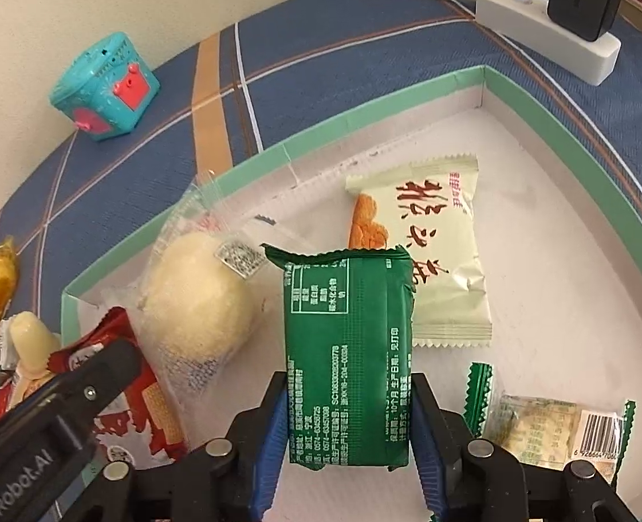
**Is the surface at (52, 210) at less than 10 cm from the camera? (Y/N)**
N.

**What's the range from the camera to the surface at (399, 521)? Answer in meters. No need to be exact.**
0.11 m.

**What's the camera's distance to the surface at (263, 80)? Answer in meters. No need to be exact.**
0.24 m.

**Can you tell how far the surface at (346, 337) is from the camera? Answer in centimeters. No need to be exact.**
11 cm.

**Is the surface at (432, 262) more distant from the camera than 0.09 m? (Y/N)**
Y.

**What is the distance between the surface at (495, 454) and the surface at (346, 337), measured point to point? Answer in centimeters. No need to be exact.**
6 cm.

